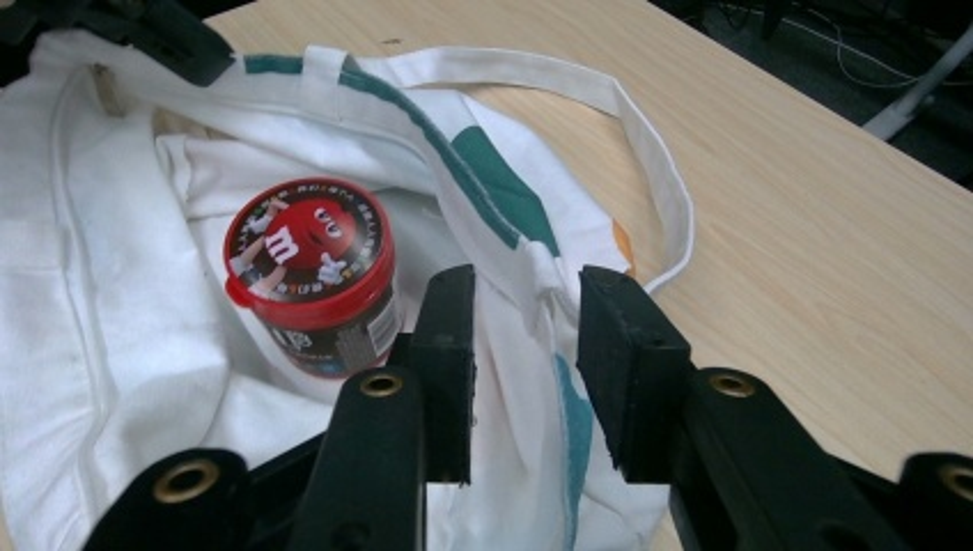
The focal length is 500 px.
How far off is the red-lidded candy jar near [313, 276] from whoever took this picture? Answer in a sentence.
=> The red-lidded candy jar near [313, 276] is at a depth of 185 millimetres.
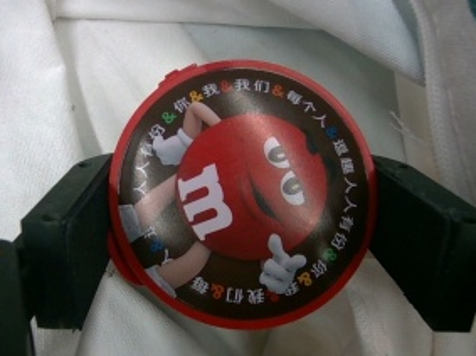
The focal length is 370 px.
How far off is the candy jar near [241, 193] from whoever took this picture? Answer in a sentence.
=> The candy jar near [241, 193] is at a depth of 83 millimetres.
